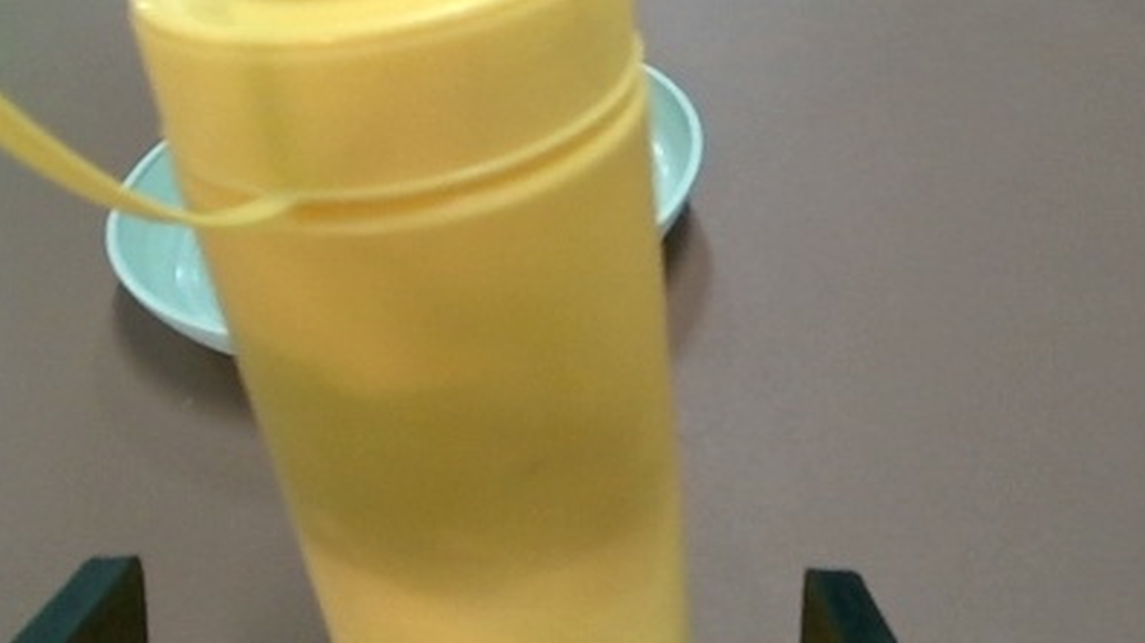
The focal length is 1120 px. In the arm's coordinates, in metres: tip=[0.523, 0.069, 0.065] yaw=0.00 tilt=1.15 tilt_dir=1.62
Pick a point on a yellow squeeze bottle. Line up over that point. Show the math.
Yellow squeeze bottle: pixel (448, 358)
Spot straight below the gripper: (484, 593)
Offset right in the image ≈ 0.006 m (measured parallel to the ground, though from here the point appears left of the landing spot)
Offset up in the image ≈ -0.017 m (measured parallel to the ground, though from here the point appears above the landing spot)
Image right, in the arm's axes = (cos(yaw), sin(yaw)) = (cos(0.00), sin(0.00)) = (1.000, 0.000)
Image up, in the arm's axes = (-sin(yaw), cos(yaw)) = (0.000, 1.000)
Move = offset right × image right + offset up × image up = 0.006 × (1.000, 0.000) + (-0.017) × (0.000, 1.000) = (0.006, -0.017) m
Goal = tip + move = (0.523, 0.069) + (0.006, -0.017) = (0.529, 0.052) m
Length of the move = √(0.006² + (-0.017)²) = 0.018 m
Lined up before the move (within 0.02 m)? 0.018 < 0.02, so yes
